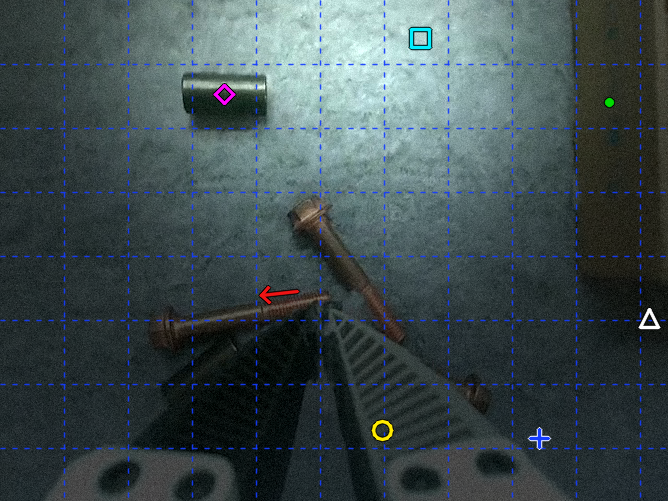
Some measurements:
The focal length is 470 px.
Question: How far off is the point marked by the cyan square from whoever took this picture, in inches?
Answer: 9.2 in

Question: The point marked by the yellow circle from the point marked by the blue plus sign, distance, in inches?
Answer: 6.7 in

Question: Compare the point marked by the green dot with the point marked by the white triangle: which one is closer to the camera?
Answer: The point marked by the green dot

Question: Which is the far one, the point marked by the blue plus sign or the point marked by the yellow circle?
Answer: The point marked by the blue plus sign

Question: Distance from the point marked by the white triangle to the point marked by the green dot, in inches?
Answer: 4.3 in

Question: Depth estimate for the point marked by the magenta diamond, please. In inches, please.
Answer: 7.9 in

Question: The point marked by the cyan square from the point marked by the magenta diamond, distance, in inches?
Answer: 4.0 in

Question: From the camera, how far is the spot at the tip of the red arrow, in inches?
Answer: 8.2 in

